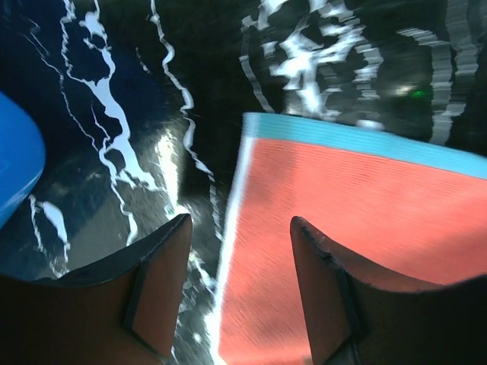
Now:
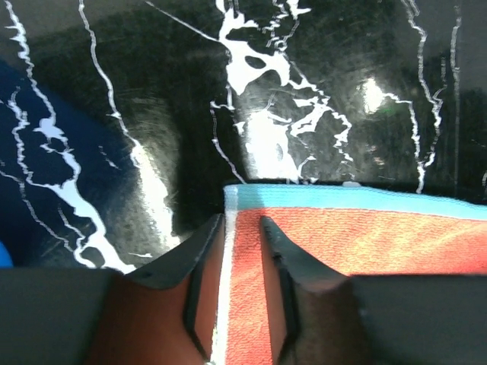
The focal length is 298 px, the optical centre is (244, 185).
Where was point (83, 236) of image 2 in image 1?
[109, 137]
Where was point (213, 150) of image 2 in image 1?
[239, 68]
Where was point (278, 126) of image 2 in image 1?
[304, 52]
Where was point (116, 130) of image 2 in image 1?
[153, 34]
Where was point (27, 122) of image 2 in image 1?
[74, 15]
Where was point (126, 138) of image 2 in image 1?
[161, 43]
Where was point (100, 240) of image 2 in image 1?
[123, 143]
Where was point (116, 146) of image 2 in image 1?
[150, 50]
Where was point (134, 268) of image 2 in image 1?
[150, 177]
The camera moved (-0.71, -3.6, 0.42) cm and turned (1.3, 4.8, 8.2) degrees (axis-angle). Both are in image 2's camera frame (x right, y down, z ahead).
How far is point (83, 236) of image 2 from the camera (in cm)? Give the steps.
Match in image 1: (109, 137)
Lens distortion: small
With the camera's turn undone = (109, 137) rotated by (-1.3, -4.8, -8.2) degrees = (73, 164)
Disparity in y = 164 - 236 = -72 px
Pixels from centre = 164 - 185 = -21 px
Depth = (focal length × move down - pixels from centre × move ahead) / disparity = (298 × (-3.6) - (-21) × 0.42) / (-72) = (-1072.8 - (-8.82)) / (-72) = -1063.98 / (-72) = 14.8 cm
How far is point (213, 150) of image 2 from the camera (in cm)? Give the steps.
Match in image 1: (239, 68)
Lens distortion: small
With the camera's turn undone = (239, 68) rotated by (-1.3, -4.8, -8.2) degrees = (198, 79)
Disparity in y = 79 - 150 = -71 px
Pixels from centre = 79 - 185 = -106 px
Depth = (focal length × move down - pixels from centre × move ahead) / disparity = (298 × (-3.6) - (-106) × 0.42) / (-71) = (-1072.8 - (-44.52)) / (-71) = -1028.28 / (-71) = 14.5 cm
